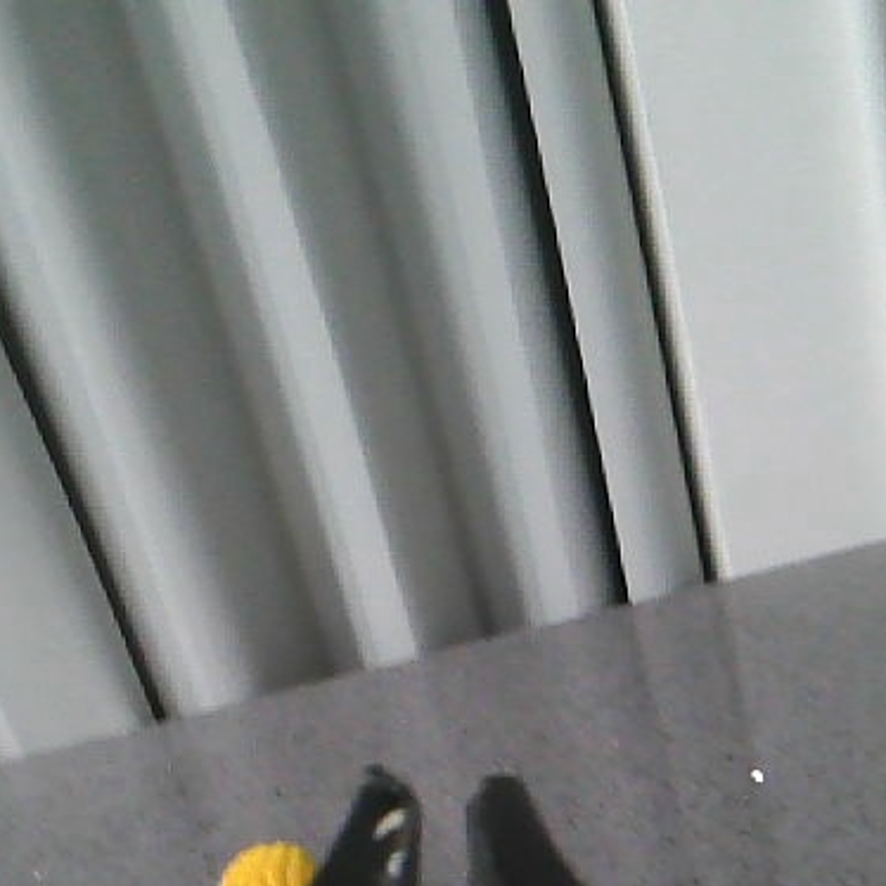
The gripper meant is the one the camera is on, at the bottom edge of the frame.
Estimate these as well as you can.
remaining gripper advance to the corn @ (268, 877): 11.3 in
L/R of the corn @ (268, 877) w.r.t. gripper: left
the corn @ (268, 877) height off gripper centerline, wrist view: 8.5 in down
